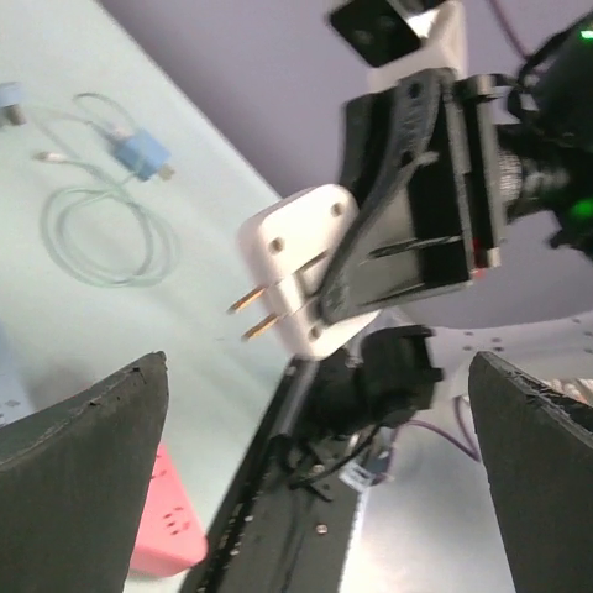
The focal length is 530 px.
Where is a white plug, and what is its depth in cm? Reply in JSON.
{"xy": [292, 234], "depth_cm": 21.7}
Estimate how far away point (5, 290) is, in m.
0.409
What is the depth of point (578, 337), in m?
0.503
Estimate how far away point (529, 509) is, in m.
0.104
